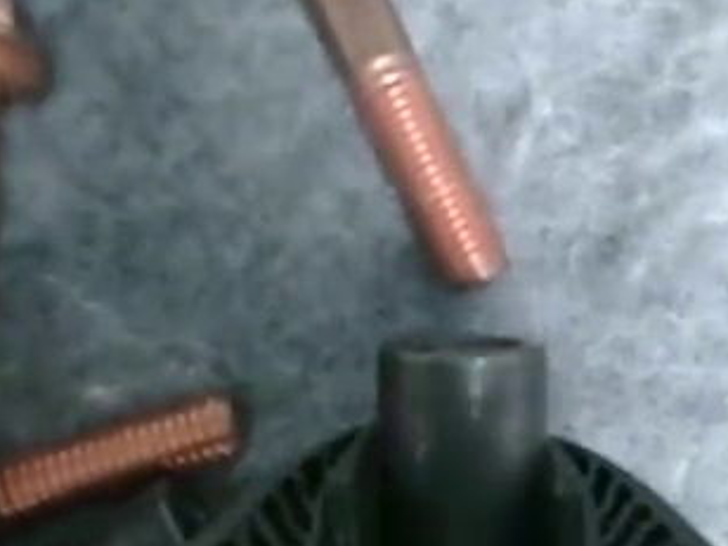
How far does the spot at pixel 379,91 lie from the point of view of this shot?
Roughly 5.2 in
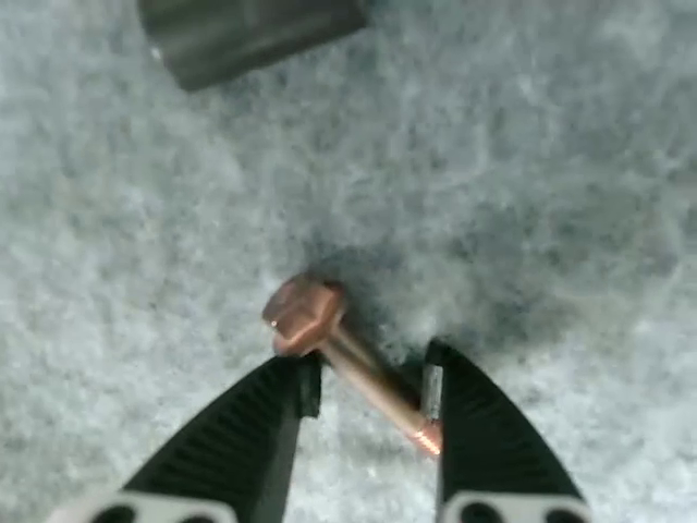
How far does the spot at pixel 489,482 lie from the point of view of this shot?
Roughly 3.2 in
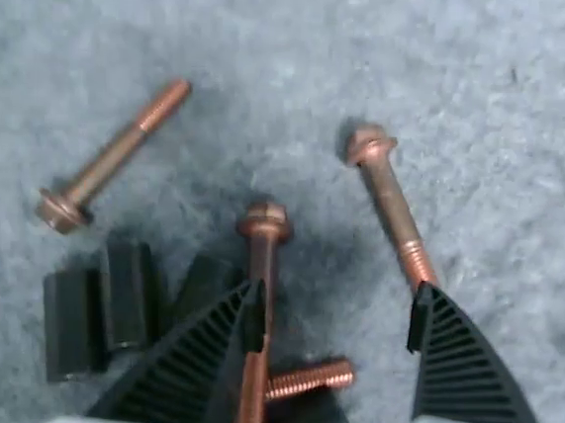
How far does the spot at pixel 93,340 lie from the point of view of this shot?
Roughly 5.7 in
